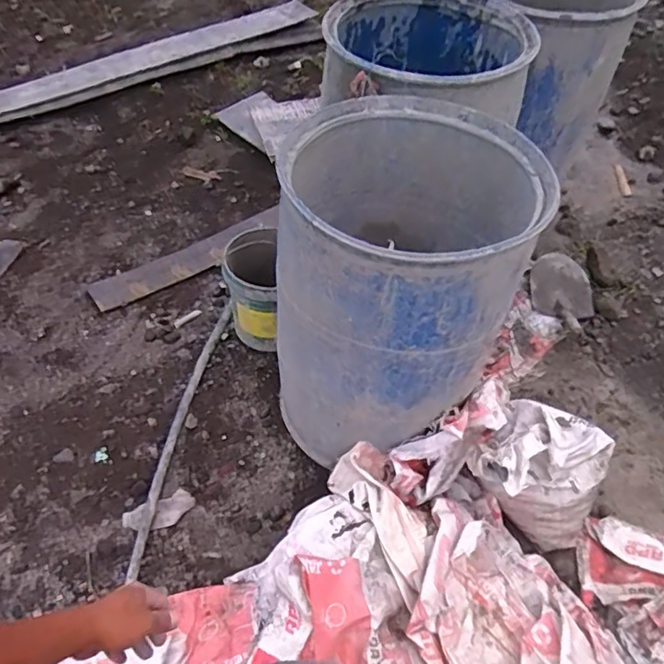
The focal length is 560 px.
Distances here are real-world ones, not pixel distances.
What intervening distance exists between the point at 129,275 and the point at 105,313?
0.511 ft

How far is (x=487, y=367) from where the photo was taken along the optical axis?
1.691m

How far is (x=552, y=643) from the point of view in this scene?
114.3cm

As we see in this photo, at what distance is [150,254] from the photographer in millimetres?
1964

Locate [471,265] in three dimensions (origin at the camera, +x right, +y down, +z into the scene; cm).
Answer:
(23.5, -11.1, 94.3)

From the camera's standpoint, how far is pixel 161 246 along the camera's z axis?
1979 mm

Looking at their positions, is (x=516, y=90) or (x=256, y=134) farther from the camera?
(x=256, y=134)

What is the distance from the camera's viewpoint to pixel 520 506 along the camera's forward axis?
1.290 metres

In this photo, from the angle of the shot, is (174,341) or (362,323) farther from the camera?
(174,341)

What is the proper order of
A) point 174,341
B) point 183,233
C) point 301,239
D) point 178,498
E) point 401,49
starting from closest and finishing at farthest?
point 301,239 → point 178,498 → point 401,49 → point 174,341 → point 183,233

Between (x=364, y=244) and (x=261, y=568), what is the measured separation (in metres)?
0.816

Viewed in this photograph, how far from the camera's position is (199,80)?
2.643 meters

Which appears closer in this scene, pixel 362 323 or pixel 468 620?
pixel 362 323

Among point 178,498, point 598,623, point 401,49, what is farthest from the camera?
point 401,49

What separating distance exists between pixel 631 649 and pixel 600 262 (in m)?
1.127

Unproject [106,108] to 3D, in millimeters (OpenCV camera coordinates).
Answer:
(-1028, -1022, 2560)

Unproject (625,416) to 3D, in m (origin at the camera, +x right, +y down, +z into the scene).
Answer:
(0.810, 0.233, 1.550)

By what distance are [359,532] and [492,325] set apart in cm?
54.5

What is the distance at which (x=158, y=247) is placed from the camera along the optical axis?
6.483ft

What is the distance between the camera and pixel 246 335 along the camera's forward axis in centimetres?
168.5

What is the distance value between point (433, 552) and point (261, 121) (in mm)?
1820

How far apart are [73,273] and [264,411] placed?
32.44 inches

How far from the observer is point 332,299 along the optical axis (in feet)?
3.466
